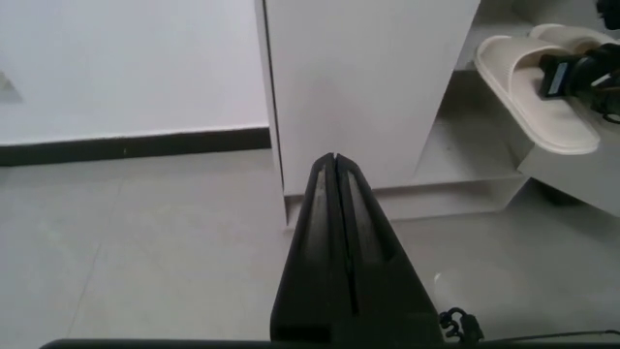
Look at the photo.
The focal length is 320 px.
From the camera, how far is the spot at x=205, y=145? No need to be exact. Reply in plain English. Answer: Roughly 29 inches from the viewpoint.
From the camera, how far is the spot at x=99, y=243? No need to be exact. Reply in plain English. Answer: Roughly 25 inches from the viewpoint.
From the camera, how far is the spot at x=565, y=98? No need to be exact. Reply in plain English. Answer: Roughly 13 inches from the viewpoint.
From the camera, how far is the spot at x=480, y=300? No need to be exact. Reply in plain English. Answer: Roughly 22 inches from the viewpoint.
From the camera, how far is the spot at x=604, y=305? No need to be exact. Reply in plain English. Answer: Roughly 22 inches from the viewpoint.
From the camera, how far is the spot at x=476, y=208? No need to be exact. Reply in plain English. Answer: Roughly 27 inches from the viewpoint.
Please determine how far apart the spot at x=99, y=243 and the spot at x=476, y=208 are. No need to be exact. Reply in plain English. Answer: Around 31 inches, point to point.
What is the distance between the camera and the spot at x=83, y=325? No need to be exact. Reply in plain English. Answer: Looks like 21 inches.
